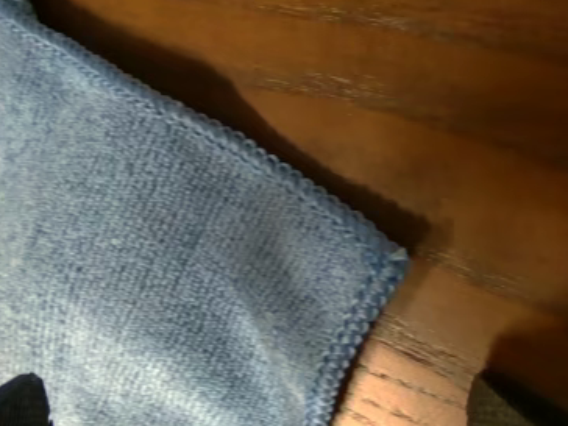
Q1. closer to camera: the spot at (211, 3) or the spot at (482, 401)?
A1. The spot at (482, 401)

Q2. For this image, is the spot at (273, 58) less than 81 mm away from the camera? Yes or no?
A2. No

Q3. What is the distance between the camera and the spot at (525, 141)?
A3. Roughly 88 mm

Q4. What is the depth value of the spot at (467, 348)?
A4. Roughly 98 mm

Q5. Let me know the depth of the spot at (198, 323).
A5. Roughly 117 mm

Q6. distance from camera to the spot at (291, 305)?
A6. Roughly 107 mm

